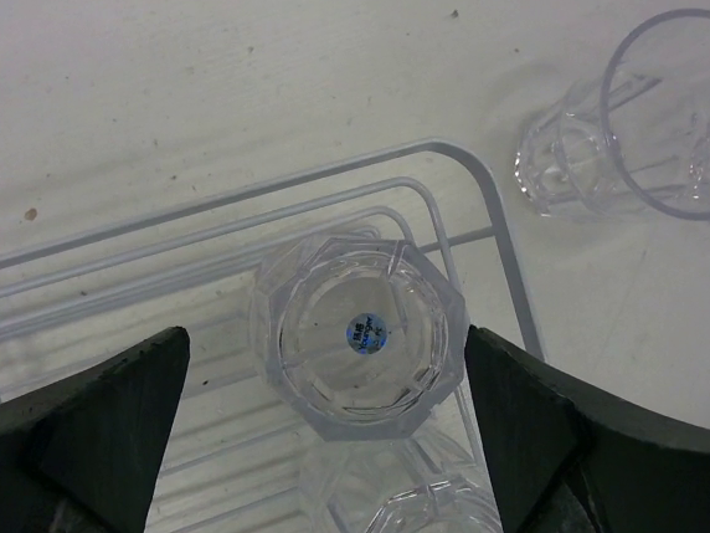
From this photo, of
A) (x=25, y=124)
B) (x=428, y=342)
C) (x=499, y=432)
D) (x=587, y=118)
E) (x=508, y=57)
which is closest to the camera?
(x=499, y=432)

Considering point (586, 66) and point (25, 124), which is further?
point (586, 66)

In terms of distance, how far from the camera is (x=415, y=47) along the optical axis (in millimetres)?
267

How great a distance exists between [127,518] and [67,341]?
0.521ft

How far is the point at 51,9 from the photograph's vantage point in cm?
24.1

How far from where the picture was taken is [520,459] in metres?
0.10

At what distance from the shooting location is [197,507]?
0.24m

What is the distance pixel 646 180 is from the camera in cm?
28.4

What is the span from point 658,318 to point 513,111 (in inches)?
5.86

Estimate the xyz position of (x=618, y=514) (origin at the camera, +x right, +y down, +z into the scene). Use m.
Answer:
(0.038, 0.036, 0.069)

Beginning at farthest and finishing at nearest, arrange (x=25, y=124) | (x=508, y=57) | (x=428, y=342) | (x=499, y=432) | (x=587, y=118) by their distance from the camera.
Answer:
(x=508, y=57) > (x=25, y=124) > (x=587, y=118) > (x=428, y=342) > (x=499, y=432)

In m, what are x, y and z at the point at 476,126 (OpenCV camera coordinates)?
(0.067, -0.078, 0.271)

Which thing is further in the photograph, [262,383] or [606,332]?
[606,332]

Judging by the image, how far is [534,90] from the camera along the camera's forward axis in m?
0.28

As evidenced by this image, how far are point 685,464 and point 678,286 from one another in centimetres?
27.7

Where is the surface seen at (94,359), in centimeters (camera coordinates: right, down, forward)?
(-13.1, 4.7, 23.8)

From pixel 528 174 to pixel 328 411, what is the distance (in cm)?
19.2

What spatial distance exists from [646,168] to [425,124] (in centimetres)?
13.5

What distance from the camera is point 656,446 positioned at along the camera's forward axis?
0.203ft

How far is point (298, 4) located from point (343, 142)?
0.08 m

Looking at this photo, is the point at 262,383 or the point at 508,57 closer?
the point at 262,383

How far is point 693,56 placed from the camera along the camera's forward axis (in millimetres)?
209

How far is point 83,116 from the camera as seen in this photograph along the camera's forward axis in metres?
0.24
